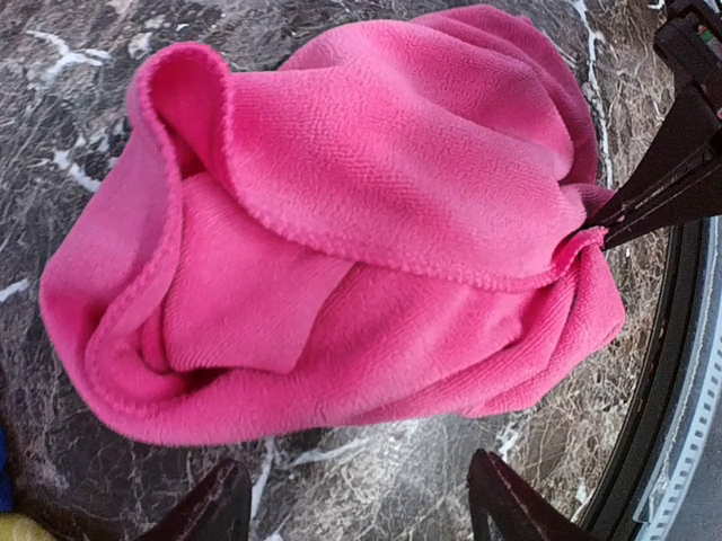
Estimate the distance between the camera and pixel (140, 462). In meters, please.
0.13

the depth at pixel (147, 152)? In meters, please.
0.09

what is distance of pixel (210, 24) to the camera
In meters, please.
0.15

Depth to pixel (542, 260), please. In meters, please.
0.13

